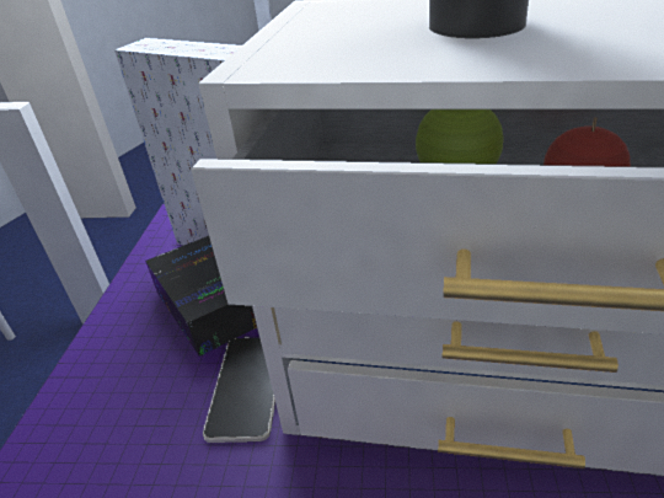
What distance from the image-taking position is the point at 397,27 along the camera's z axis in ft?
1.451

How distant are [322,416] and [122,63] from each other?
538mm

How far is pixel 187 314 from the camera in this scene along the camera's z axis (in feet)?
2.203

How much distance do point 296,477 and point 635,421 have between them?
322 mm

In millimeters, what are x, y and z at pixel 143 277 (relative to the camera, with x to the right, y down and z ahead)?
(-293, 44, 846)

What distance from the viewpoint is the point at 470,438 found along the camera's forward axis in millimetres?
508

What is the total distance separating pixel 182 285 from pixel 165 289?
2.2 centimetres

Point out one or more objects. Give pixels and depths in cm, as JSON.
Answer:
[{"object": "phone", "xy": [241, 396], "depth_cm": 62.3}, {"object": "box", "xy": [198, 296], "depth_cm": 69.7}]

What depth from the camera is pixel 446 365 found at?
1.497ft

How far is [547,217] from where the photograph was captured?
0.905 ft

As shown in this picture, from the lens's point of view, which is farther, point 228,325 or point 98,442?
point 228,325

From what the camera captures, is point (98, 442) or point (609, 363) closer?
point (609, 363)

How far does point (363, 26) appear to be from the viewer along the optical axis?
454 millimetres

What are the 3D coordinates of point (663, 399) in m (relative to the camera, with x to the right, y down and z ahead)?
(0.276, 0.125, 0.433)

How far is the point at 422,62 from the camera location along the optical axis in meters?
0.364

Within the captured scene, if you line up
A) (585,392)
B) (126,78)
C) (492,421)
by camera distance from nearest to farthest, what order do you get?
(585,392) < (492,421) < (126,78)

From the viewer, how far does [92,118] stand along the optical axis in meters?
2.413

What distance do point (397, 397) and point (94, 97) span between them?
2.368 meters
